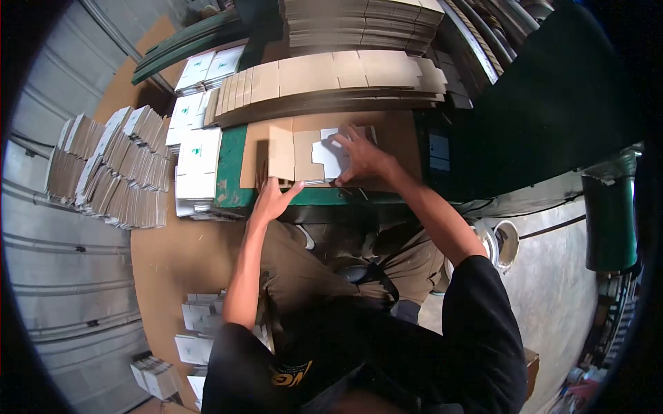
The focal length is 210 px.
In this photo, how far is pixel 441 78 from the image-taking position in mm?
489

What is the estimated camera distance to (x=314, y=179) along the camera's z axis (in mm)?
518

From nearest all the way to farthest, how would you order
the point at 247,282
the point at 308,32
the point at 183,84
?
1. the point at 247,282
2. the point at 308,32
3. the point at 183,84

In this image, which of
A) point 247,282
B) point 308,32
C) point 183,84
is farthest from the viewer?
point 183,84

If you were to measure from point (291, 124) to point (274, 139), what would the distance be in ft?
0.412

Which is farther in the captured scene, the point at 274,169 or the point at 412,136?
the point at 412,136

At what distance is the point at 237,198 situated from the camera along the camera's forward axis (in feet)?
1.812

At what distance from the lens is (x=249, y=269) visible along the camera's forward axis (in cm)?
41.2

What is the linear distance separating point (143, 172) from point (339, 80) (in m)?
1.305

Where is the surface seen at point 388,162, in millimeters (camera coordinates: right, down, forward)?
(127, -90, 424)

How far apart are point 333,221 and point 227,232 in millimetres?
627

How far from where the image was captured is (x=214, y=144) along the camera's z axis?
558 mm

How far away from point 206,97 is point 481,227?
138.3 cm

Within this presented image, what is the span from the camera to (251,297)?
1.297ft

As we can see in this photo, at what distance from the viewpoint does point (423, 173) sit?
21.81 inches

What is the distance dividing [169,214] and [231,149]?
97.7 centimetres

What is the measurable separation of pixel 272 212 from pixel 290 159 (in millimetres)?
144

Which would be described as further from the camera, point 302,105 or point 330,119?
point 330,119

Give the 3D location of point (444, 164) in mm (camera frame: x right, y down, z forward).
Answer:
(337, -120, 542)

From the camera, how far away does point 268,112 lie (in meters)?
0.547

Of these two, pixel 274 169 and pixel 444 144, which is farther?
pixel 444 144

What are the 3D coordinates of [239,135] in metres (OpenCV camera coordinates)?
(-0.275, -0.216, 0.591)

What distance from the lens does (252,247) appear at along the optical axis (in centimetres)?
42.8
